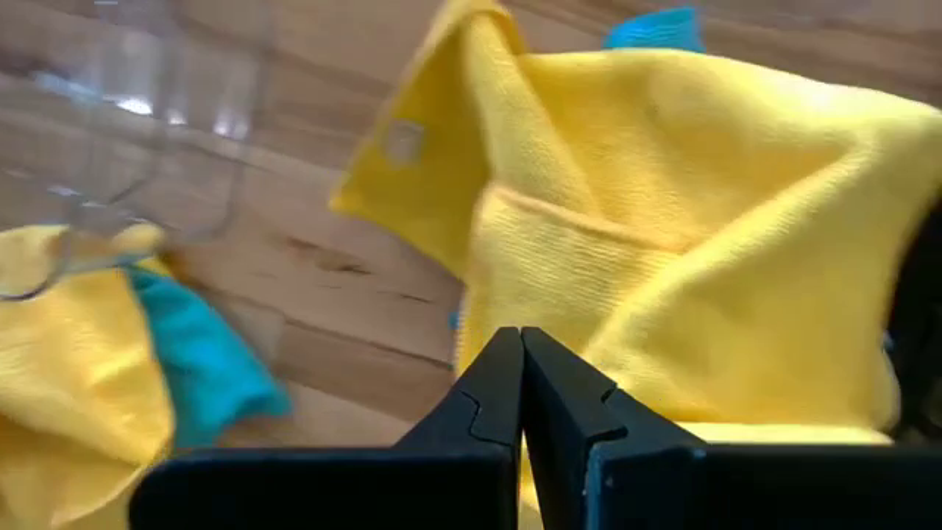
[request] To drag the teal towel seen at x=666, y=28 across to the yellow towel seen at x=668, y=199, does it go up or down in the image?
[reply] down
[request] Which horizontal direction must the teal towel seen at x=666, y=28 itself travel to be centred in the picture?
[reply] left
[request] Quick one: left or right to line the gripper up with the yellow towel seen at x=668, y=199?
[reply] right
